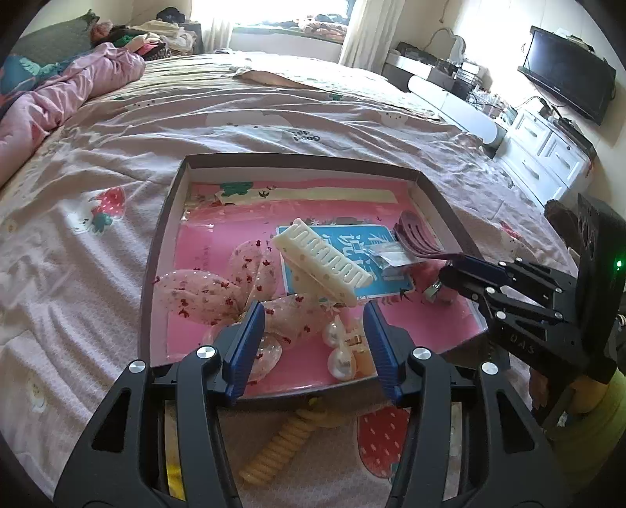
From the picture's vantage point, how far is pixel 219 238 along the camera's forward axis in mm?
202

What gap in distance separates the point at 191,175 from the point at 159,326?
0.168 meters

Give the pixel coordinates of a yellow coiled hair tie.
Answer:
(282, 446)

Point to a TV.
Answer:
(567, 74)

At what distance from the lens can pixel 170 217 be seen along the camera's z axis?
0.177m

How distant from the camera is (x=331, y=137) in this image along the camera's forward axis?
373 mm

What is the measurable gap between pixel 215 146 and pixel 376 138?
284 mm

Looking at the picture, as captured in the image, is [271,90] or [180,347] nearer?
[180,347]

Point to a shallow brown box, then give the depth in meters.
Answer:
[164, 219], 0.166 meters

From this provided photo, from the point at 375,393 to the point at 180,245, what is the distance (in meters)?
0.193

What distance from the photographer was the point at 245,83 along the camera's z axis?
0.571m

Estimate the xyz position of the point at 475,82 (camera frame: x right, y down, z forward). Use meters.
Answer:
(1.358, -1.390, 1.291)

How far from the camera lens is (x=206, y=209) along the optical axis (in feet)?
0.725

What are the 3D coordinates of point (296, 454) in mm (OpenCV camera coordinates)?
(-10, 126, 108)

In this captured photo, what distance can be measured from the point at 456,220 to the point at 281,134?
11.13 inches

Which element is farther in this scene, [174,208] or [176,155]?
[176,155]

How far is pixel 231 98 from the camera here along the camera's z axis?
16.30 inches

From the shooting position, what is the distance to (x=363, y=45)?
1.802 metres

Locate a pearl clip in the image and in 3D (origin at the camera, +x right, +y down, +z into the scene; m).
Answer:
(340, 348), at (0.018, 0.062, 0.141)

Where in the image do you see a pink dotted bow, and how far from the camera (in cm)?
(211, 293), 13.6 cm

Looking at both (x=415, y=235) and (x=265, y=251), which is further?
(x=415, y=235)

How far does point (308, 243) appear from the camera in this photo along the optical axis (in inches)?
6.66
